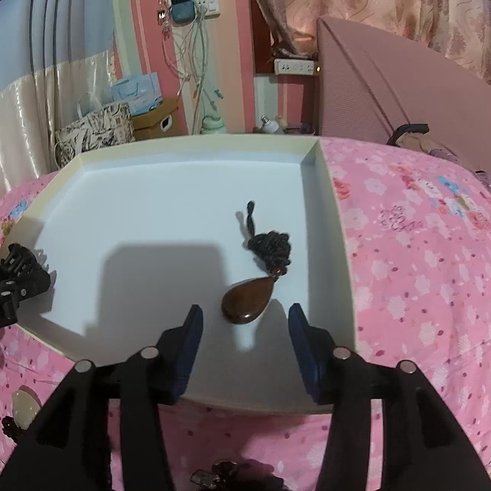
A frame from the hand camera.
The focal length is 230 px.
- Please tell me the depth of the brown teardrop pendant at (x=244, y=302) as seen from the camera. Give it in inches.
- 5.3 in, roughly.
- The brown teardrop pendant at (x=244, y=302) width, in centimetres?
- Around 2.2 cm, I'd say.
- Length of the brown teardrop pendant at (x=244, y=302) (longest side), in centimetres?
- Around 3.2 cm long.
